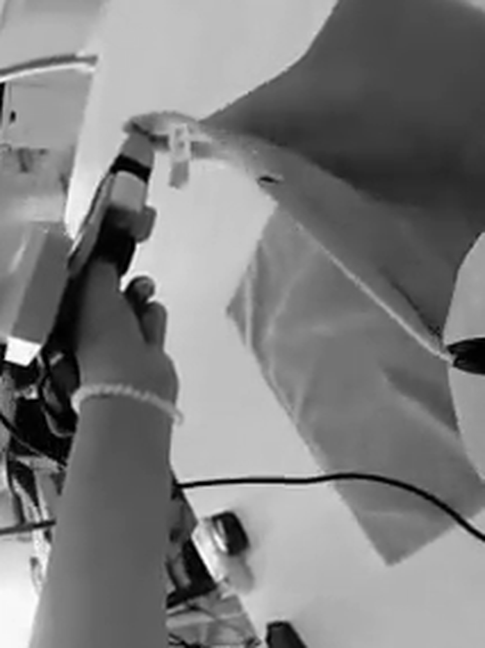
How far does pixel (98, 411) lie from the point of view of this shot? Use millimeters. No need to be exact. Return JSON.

{"answer_mm": 221}

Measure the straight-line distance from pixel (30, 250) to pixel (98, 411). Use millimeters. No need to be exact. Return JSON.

{"answer_mm": 97}

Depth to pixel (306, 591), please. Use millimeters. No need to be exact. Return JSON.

{"answer_mm": 483}

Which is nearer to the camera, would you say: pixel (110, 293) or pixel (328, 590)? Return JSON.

{"answer": "pixel (110, 293)"}

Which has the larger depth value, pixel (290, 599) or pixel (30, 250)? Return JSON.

{"answer": "pixel (290, 599)"}

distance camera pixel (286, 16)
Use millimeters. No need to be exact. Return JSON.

{"answer_mm": 433}

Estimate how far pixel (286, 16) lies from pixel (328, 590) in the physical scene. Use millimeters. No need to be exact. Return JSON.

{"answer_mm": 605}

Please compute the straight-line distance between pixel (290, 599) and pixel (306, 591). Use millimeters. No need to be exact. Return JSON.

{"answer_mm": 37}

